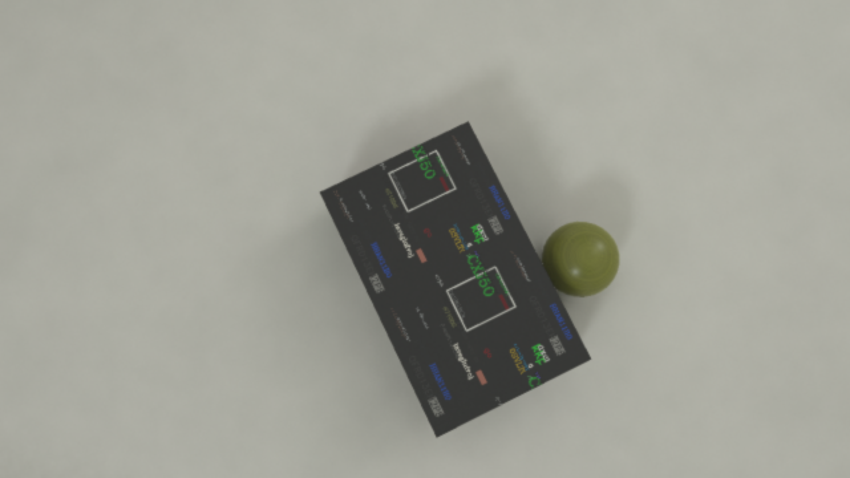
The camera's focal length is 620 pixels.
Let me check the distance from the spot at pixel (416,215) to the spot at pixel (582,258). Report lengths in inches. 4.8 inches
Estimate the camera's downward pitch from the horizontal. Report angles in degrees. 82 deg
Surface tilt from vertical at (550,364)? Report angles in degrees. 90 deg
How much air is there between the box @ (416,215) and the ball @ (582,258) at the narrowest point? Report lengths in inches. 0.2 inches
